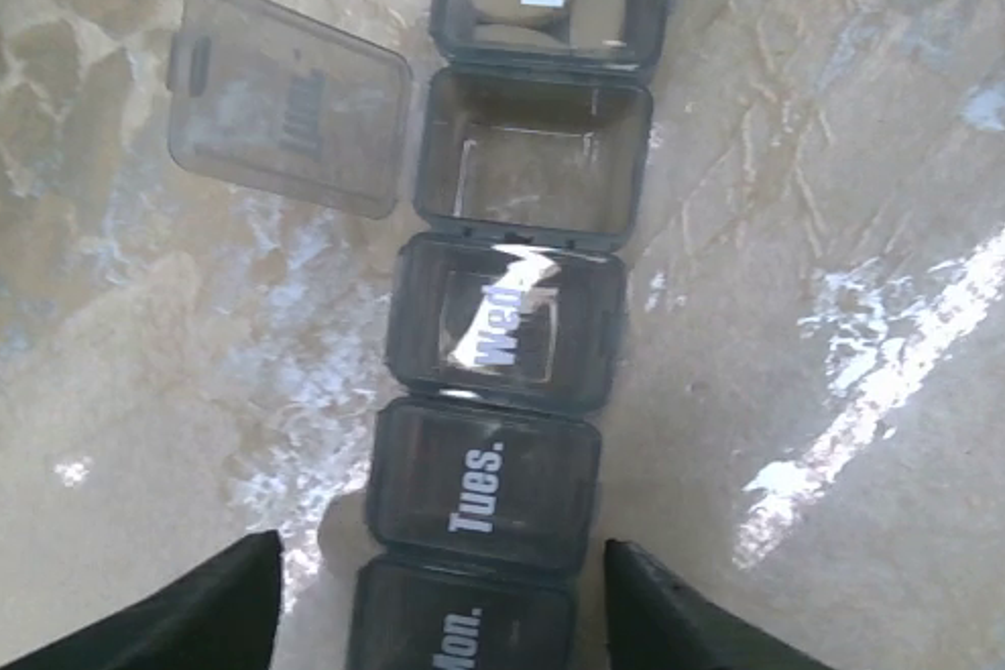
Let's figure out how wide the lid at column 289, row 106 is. Just about 1.1 in.
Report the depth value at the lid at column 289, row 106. I'd estimate 4.9 in.
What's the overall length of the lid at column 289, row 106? around 1.6 in
